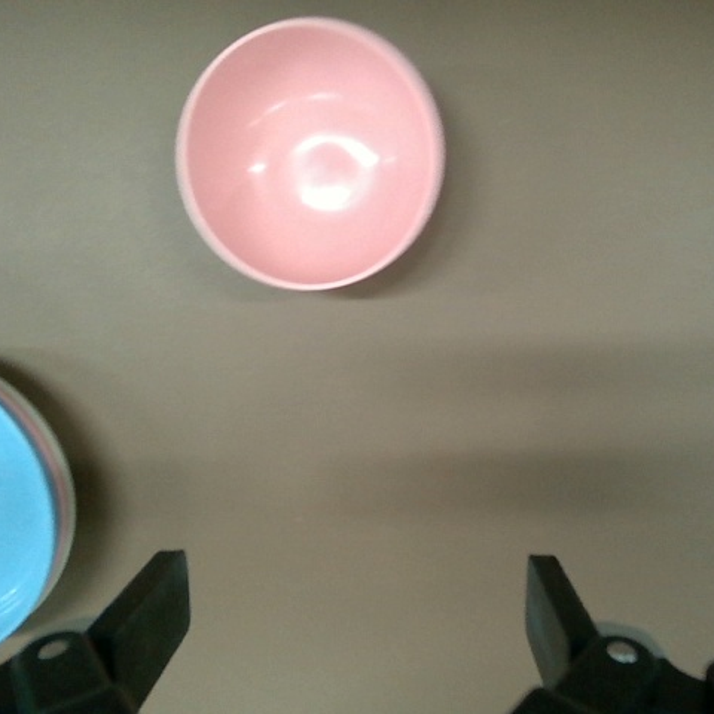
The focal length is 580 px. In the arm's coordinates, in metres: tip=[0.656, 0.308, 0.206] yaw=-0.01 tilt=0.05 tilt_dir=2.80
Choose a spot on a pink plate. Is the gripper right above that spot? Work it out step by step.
Pink plate: at (310, 142)
Going straight down, the gripper lands at: (395, 420)
Offset right in the picture ≈ -0.048 m
Offset up in the picture ≈ 0.171 m
Picture right, in the arm's axes = (cos(yaw), sin(yaw)) = (cos(-0.01), sin(-0.01)) = (1.000, -0.010)
Picture up, in the arm's axes = (-sin(yaw), cos(yaw)) = (0.010, 1.000)
Move = offset right * picture right + offset up * picture up = -0.048 * (1.000, -0.010) + 0.171 * (0.010, 1.000) = (-0.046, 0.171) m
Target = tip + move = (0.656, 0.308) + (-0.046, 0.171) = (0.610, 0.479) m
Length of the move = sqrt((-0.046)^2 + 0.171^2) = 0.177 m
Lined up (within 0.02 m)? 0.177 >= 0.02, so no
